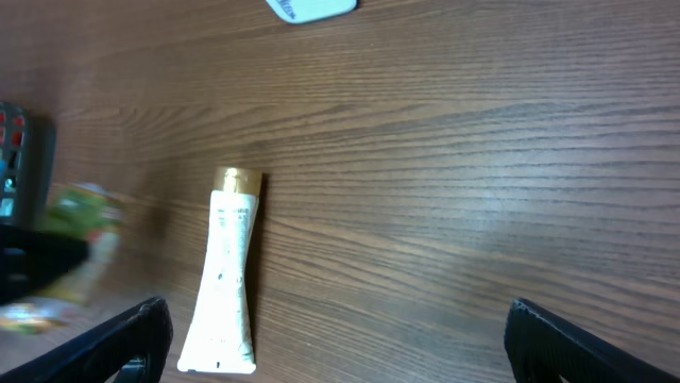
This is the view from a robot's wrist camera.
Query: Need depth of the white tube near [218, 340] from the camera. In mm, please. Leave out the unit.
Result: 337
